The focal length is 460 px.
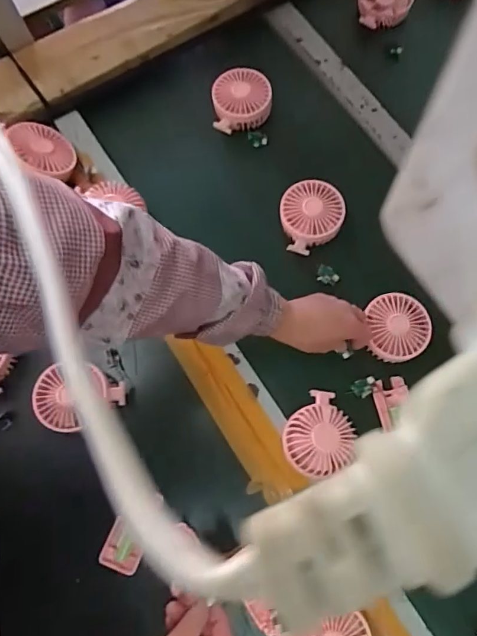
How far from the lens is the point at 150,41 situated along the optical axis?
0.768m

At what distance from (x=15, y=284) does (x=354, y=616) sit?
0.492 m

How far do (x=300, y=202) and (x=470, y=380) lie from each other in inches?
13.24

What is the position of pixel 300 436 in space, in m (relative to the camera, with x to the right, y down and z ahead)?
(0.075, 0.143, 0.545)

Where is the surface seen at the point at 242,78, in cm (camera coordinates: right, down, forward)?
(0.9, -34.0, 67.7)

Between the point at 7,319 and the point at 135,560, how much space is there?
1.258ft

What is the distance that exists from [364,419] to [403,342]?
114mm

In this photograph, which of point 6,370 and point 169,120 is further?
point 169,120

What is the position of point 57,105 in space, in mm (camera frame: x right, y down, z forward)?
(-273, -324, 746)

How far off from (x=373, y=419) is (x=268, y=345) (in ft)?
0.733

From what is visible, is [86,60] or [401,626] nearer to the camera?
[401,626]

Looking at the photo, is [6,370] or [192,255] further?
[6,370]

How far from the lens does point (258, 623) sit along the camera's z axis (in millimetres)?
522

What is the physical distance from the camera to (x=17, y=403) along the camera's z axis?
0.641m

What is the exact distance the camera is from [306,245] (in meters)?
0.655

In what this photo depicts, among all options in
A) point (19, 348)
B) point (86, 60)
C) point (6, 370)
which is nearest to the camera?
point (19, 348)

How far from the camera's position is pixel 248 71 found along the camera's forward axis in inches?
26.34

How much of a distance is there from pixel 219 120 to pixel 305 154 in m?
0.143

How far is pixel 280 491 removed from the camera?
57.6 cm

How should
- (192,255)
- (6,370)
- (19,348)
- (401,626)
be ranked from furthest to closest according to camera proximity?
1. (6,370)
2. (401,626)
3. (192,255)
4. (19,348)

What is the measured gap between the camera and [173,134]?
77.7cm

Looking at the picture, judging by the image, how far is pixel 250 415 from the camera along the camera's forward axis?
0.606 m

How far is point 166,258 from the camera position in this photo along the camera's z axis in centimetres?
37.9
